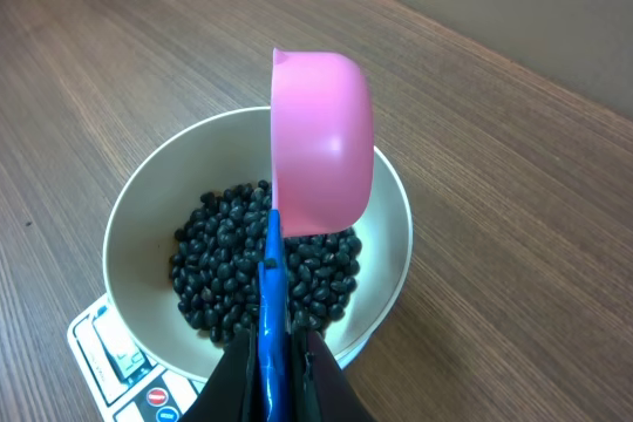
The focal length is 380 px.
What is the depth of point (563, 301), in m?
0.26
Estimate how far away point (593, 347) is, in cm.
24.4
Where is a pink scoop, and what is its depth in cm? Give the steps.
Location: (322, 117)
Endpoints: (272, 143), (373, 143)
Size in the image = 373 - 272 = 101 px
Actual size ≈ 3.5 cm
Depth = focal length · actual size / size in the image = 380 · 3.5 / 101 = 13.2 cm
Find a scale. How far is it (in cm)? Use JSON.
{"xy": [142, 393], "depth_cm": 24.9}
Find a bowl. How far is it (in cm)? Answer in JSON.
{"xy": [212, 157], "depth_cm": 26.3}
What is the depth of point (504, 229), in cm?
29.2
